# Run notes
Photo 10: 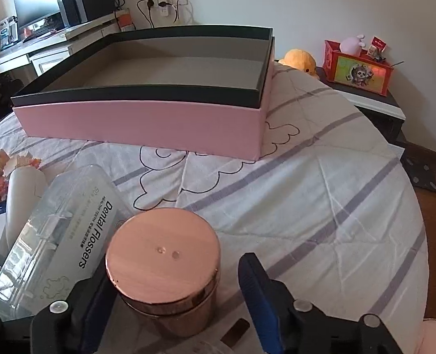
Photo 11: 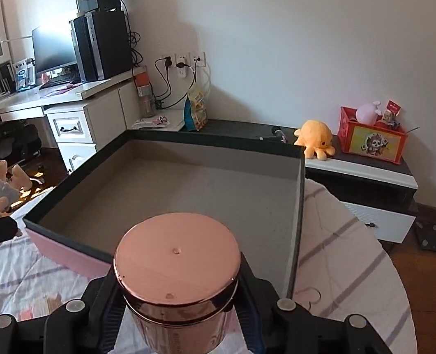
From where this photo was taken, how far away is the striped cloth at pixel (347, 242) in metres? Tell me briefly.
Around 0.257 m.
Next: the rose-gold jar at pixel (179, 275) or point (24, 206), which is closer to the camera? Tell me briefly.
Looks like the rose-gold jar at pixel (179, 275).
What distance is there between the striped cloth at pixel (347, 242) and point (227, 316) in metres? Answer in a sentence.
It's about 0.221 m.
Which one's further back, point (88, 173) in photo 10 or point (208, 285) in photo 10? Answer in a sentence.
My answer is point (88, 173) in photo 10.
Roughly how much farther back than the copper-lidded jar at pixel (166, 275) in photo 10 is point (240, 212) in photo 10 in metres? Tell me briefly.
Looks like 0.083 m.
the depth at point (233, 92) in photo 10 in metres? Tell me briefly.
0.168 m.
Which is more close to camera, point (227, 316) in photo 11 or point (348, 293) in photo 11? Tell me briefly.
point (227, 316) in photo 11
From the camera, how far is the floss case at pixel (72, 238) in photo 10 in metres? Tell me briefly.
Approximately 0.092 m.
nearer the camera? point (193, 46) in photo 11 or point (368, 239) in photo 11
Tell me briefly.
Going with point (368, 239) in photo 11.
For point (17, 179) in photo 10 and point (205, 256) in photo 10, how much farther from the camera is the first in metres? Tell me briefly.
Close to 0.036 m.
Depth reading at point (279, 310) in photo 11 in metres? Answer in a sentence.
I'd estimate 0.074 m.
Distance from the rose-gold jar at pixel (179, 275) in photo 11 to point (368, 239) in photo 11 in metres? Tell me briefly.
Around 0.267 m.
